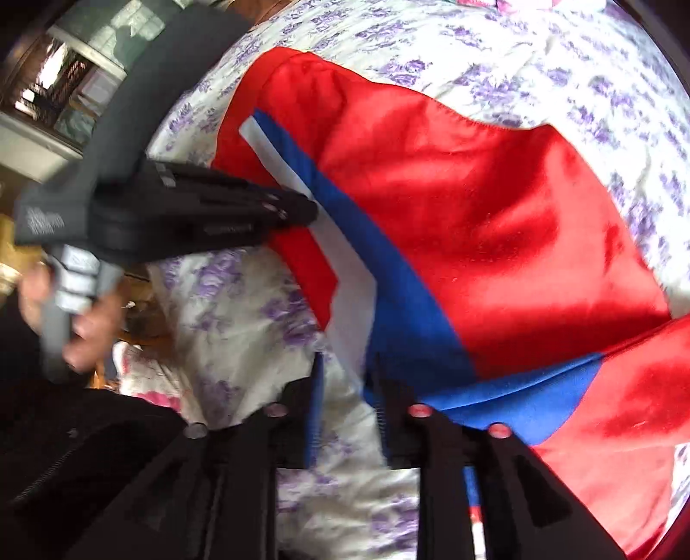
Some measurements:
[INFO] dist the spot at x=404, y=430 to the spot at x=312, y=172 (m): 0.160
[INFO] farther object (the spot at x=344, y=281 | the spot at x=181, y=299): spot at x=181, y=299
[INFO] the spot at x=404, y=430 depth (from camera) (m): 0.073
